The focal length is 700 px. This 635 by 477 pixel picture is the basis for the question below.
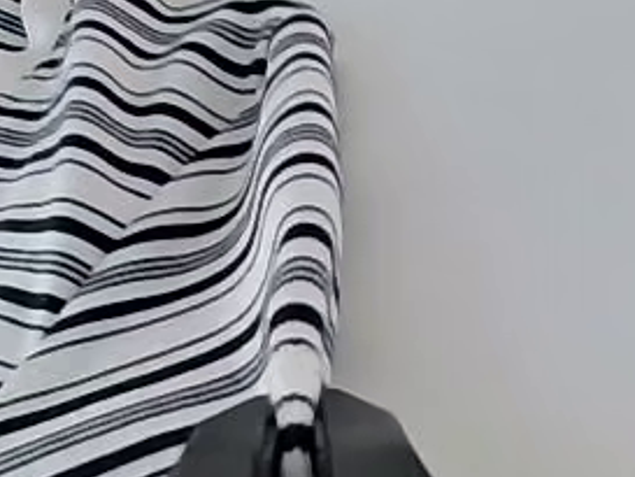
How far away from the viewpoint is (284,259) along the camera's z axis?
0.121 m

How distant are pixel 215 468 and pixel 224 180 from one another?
89 millimetres

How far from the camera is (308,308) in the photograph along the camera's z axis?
0.369ft

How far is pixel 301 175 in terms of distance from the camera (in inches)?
5.30

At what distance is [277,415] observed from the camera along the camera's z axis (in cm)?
9.0

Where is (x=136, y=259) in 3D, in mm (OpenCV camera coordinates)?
(-36, 4, 142)

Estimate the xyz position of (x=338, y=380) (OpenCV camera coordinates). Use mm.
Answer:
(3, 24, 115)

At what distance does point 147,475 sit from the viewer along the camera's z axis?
0.107 meters

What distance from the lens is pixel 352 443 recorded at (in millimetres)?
78

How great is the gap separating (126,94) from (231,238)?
5.3 cm

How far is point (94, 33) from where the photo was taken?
18.3cm

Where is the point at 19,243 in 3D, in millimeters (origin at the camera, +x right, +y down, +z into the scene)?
(-63, 1, 151)

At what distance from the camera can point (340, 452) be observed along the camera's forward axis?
0.076m

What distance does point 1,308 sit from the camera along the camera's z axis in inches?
5.54

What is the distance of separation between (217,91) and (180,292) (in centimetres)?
6.0
